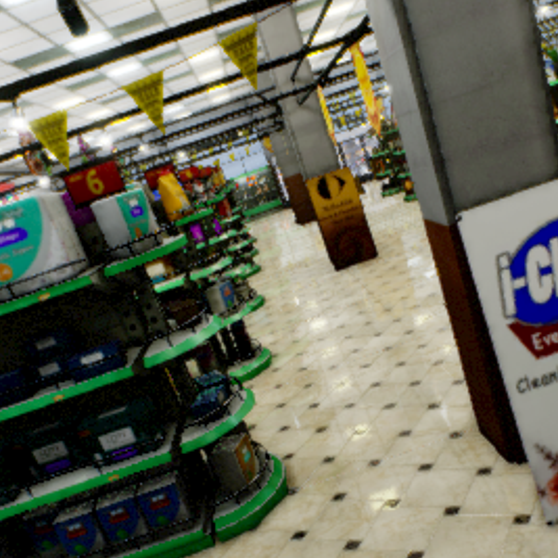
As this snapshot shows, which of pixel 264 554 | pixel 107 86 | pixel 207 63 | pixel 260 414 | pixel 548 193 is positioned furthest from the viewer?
pixel 207 63

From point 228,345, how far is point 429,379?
9.92 ft

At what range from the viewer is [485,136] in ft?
12.1

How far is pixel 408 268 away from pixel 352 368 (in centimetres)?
417

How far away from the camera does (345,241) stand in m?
12.5

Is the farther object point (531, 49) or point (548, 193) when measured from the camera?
point (531, 49)

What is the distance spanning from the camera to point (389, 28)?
3807mm

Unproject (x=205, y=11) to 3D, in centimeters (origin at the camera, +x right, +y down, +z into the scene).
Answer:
(-128, -475, 1357)

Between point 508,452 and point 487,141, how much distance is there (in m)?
1.86

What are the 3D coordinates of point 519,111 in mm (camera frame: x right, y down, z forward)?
(1280, -850, 3660)

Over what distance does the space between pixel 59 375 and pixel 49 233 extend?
0.83 meters

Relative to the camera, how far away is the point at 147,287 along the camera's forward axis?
15.1 ft

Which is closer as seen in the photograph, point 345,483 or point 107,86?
point 345,483

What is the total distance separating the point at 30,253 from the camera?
4020 millimetres

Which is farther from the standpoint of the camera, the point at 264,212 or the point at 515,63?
the point at 264,212

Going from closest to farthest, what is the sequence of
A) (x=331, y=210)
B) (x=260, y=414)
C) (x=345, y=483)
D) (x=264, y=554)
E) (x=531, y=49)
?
(x=531, y=49) < (x=264, y=554) < (x=345, y=483) < (x=260, y=414) < (x=331, y=210)

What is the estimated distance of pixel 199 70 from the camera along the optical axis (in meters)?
19.9

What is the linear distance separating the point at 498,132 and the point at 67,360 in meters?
2.80

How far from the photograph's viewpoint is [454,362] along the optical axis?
6062 mm

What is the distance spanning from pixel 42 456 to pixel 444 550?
2.73 meters

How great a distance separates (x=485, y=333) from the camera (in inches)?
152

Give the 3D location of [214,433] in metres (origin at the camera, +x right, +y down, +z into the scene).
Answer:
(-0.42, 1.03, 4.30)

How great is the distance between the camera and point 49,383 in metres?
4.31
